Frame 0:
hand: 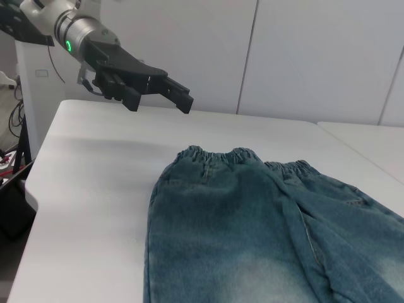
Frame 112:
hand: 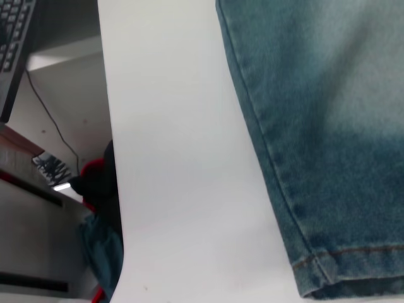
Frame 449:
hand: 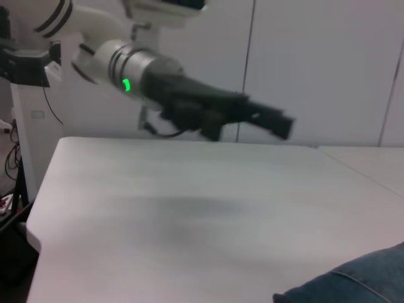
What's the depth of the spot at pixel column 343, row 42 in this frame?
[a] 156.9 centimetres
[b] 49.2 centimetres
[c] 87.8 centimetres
c
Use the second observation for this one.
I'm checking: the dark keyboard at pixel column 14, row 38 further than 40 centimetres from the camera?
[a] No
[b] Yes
b
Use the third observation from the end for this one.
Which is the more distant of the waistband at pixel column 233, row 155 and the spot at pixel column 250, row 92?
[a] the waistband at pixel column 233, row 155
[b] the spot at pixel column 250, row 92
b
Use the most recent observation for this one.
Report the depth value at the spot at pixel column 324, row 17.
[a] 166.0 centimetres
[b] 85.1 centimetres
b
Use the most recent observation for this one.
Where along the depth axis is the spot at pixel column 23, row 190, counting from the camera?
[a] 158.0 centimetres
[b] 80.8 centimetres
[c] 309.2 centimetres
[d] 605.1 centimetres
a
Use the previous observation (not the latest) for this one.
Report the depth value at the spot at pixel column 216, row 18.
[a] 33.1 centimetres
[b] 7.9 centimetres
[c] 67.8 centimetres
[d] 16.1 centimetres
a
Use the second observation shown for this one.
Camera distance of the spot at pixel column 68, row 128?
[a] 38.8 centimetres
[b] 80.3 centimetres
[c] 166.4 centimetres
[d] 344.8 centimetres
b
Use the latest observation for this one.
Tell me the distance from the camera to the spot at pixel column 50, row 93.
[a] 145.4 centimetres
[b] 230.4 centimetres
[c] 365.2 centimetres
a
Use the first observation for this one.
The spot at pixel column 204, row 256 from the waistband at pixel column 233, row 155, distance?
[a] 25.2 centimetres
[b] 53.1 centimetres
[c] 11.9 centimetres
a
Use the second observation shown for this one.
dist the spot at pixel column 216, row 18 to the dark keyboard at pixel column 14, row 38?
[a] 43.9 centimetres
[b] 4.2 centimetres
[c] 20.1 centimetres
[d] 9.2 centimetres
a
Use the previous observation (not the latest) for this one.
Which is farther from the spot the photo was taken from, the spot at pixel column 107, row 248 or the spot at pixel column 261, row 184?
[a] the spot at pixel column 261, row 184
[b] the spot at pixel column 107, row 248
b
